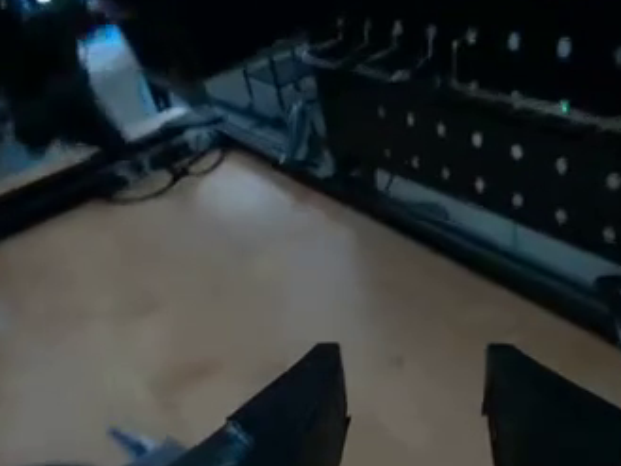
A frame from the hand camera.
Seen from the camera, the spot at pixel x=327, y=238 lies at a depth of 494 millimetres.
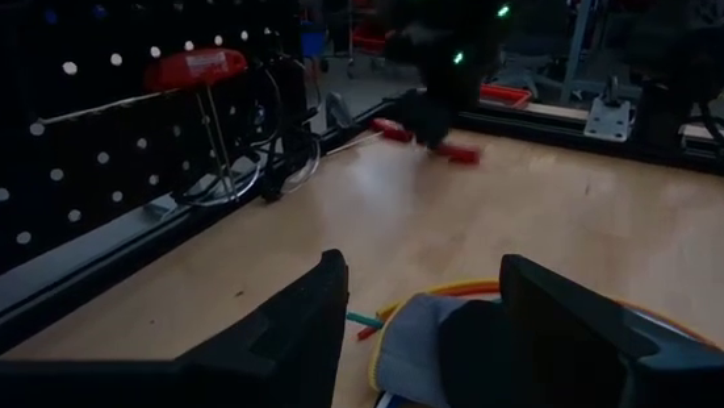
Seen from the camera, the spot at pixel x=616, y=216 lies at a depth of 399 millimetres.
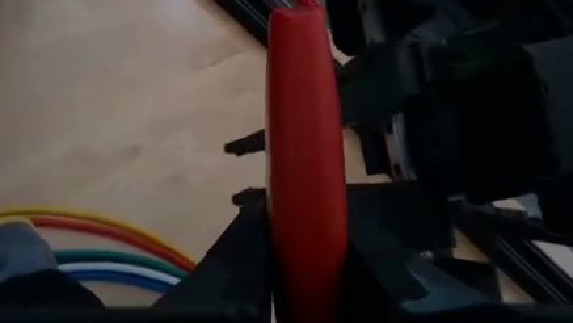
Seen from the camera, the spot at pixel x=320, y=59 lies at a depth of 81 millimetres.
